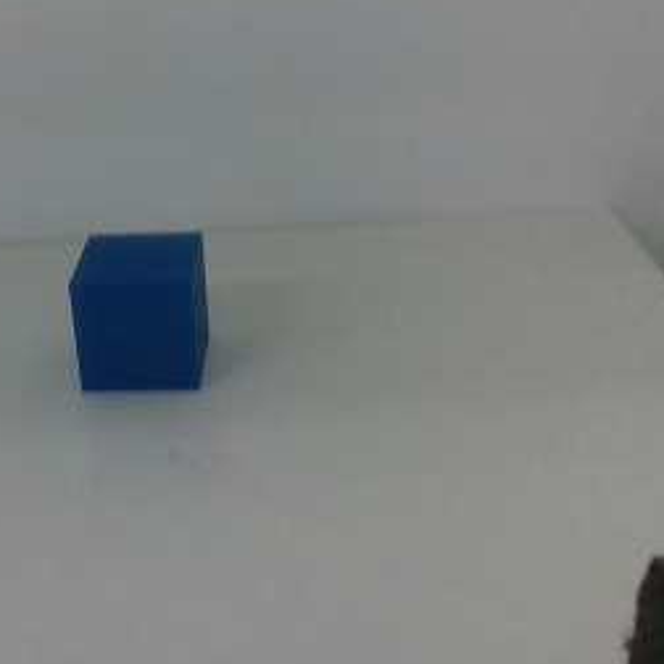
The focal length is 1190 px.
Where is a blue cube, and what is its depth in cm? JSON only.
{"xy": [138, 312], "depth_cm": 47.6}
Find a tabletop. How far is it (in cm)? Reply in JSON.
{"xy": [422, 501], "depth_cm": 41.4}
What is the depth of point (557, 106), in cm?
62.9
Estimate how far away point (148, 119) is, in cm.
63.5
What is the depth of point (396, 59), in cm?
61.9
